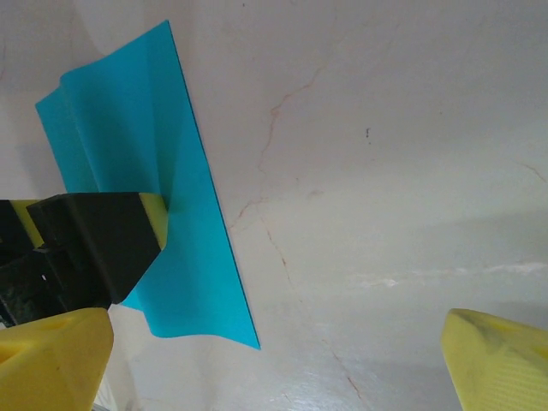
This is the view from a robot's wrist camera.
- What distance is the point at <385, 119> from the camera at? In cm, please. Roughly is fine. Digits only.
= 12
- depth of the point at <362, 169>
In cm, please. Roughly is fine. Digits only.
= 13
- Find the real distance, not the image one, between the point at <81, 220> and the point at <527, 320>. In cm, please. Roughly is fine. Digits only.
= 19
- For this image, is the point at <473, 199> less than 5 cm away from the camera? Reply YES or NO.
= NO
- depth of the point at <81, 220>
In cm, please. Roughly is fine. Digits only.
= 16
- For this image, determine the depth of the point at <527, 320>. In cm, please. Roughly is fine. Digits only.
= 12
- distance camera the point at <435, 90>
In cm, please. Roughly is fine. Digits only.
= 11
- Check whether the distance from the camera to the point at <290, 78> exceeds 30 cm. Reply YES or NO.
= NO
